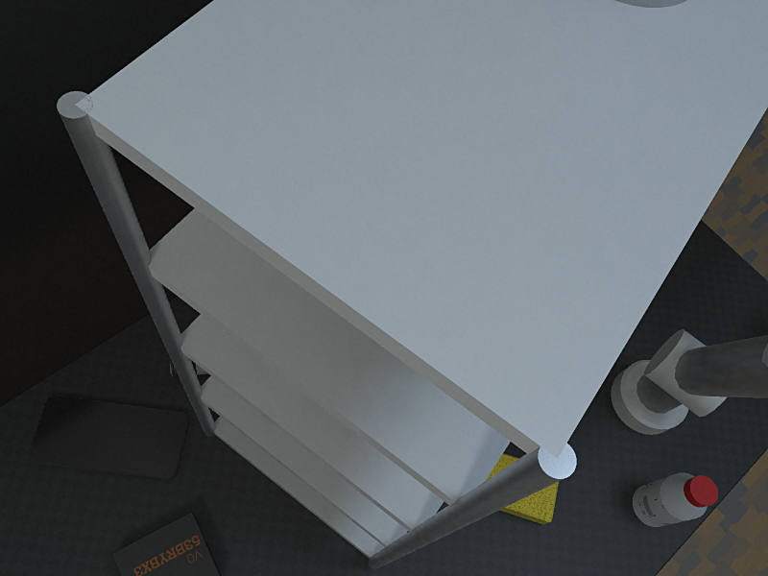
Query: camera to the bottle at pixel column 674, row 499 distance pls
(in mm) Answer in JSON.
Result: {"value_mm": 714}
Query: Is the spot at pixel column 388, row 364 or is the spot at pixel column 43, row 0 the farther one from the camera? Answer in JSON.
Result: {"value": "spot at pixel column 43, row 0"}
Query: Which is more close to camera, the spot at pixel column 100, row 163 or the spot at pixel column 659, row 506? Answer in JSON.
Result: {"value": "spot at pixel column 100, row 163"}
Query: Can you tell how far the spot at pixel column 279, row 301 is from the camera? (in mm) Answer in JSON.
Result: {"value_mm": 394}
Query: Range to the spot at pixel column 675, row 92? (in mm) Answer in JSON.
Result: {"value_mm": 320}
Query: I want to know how far the spot at pixel column 312, row 145 is from the camera. (in mm) Answer in JSON.
Result: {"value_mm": 280}
